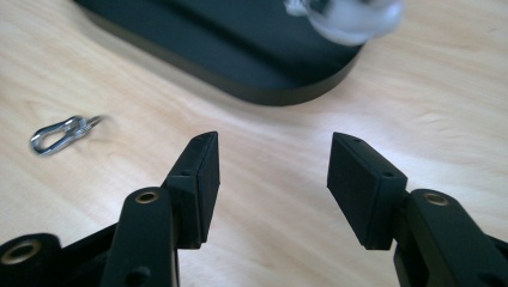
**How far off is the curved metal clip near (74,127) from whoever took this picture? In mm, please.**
209mm

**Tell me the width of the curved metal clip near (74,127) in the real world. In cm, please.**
1.9cm

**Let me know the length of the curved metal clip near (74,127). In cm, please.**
5.7cm

